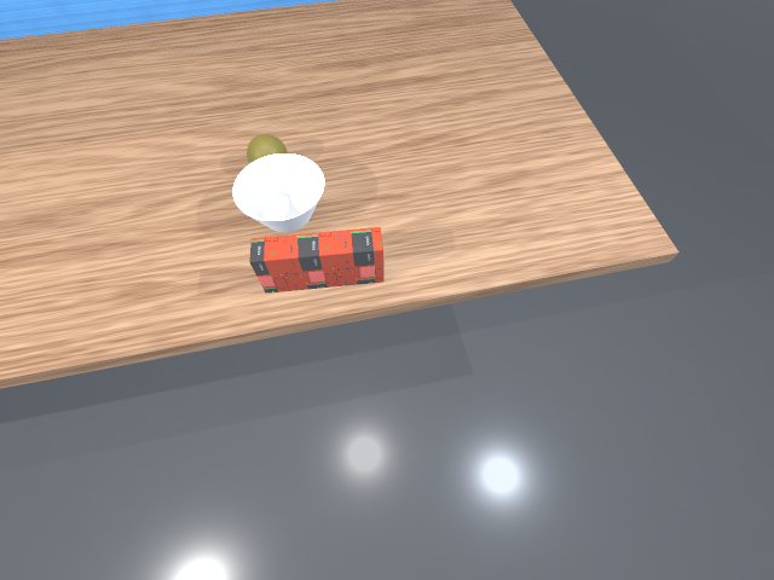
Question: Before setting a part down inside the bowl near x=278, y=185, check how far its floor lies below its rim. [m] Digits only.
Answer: 0.062

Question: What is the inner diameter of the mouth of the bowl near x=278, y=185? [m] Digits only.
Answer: 0.133

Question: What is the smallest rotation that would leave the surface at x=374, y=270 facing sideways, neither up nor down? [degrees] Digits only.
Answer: 0

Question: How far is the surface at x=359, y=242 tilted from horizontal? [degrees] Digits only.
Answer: 0

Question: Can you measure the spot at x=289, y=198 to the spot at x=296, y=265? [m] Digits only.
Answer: 0.189

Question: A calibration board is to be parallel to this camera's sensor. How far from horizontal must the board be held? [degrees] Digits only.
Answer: 30

